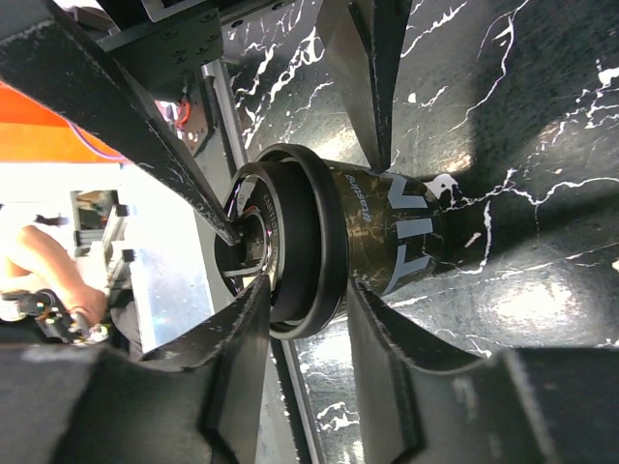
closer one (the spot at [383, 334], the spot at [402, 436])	the spot at [402, 436]
